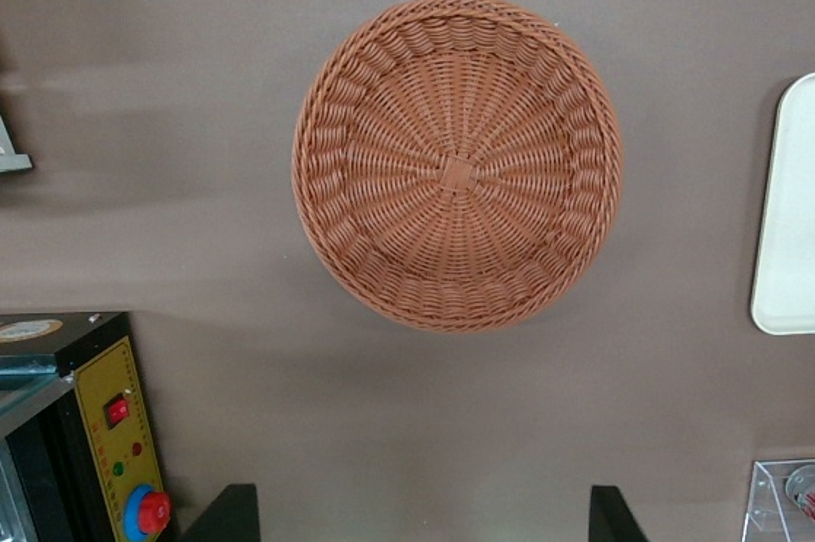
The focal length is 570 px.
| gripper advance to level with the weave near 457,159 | 41 cm |
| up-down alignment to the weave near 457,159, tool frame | up 13 cm |
